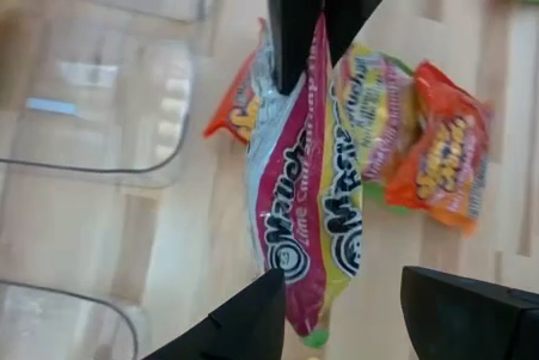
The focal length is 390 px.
Query: how much further does the gripper need to advance to be level with the orange packet near (438, 181)
A. 0.128 meters B. 0.513 meters C. 0.256 meters D. 1.027 meters
Result: C
Query: What's the left-right separation from the fingertips to the orange packet near (438, 181)?
A. 0.111 meters to the left B. 0.111 meters to the right
Result: B
